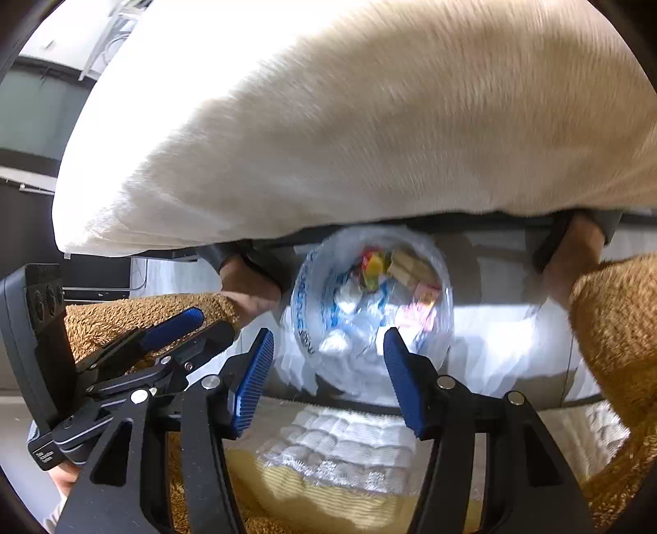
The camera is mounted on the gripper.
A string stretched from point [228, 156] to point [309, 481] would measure 30.9 cm.
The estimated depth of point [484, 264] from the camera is 38.7 cm.
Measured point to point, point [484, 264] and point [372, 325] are 23.8 cm apart.
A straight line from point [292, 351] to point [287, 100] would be 57.5 cm long.
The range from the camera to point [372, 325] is 46.0 cm.
